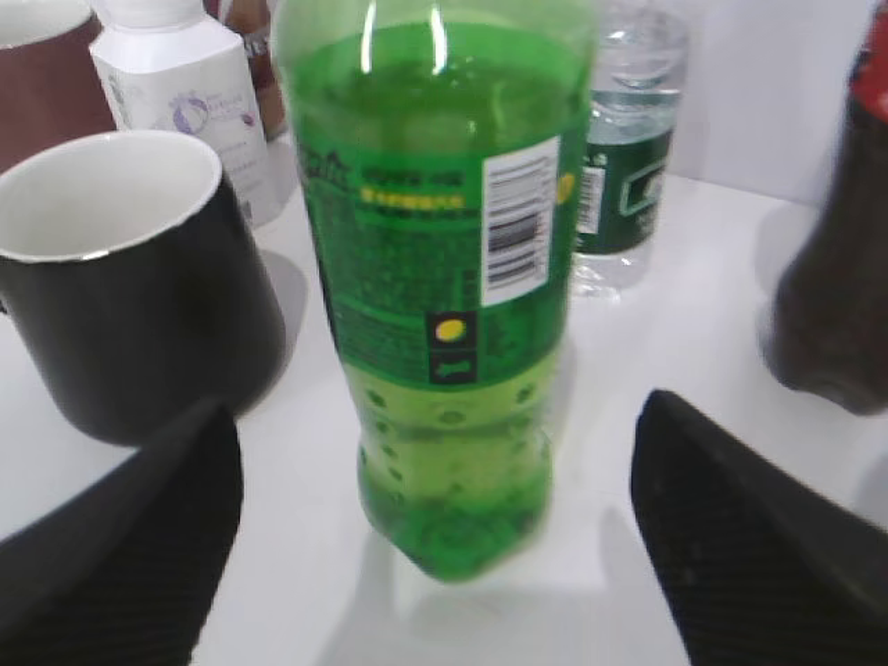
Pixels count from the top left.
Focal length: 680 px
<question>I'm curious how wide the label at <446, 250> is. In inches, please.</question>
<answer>It measures about 2.0 inches.</answer>
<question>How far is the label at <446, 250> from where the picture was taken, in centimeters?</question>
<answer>It's 12.3 centimeters away.</answer>
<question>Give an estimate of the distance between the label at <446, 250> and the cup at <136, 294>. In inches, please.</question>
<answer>The distance is about 5.1 inches.</answer>
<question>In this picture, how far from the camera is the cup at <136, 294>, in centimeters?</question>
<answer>Estimated at 21.0 centimeters.</answer>
